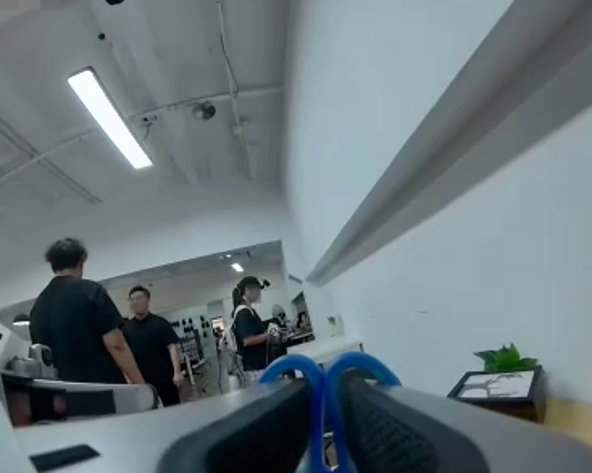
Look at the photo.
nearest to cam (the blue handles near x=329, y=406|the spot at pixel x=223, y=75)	the blue handles near x=329, y=406
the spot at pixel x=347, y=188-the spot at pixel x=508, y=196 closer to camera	the spot at pixel x=508, y=196
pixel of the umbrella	not visible
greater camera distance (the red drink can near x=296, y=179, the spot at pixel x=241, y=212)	can't see any red drink can
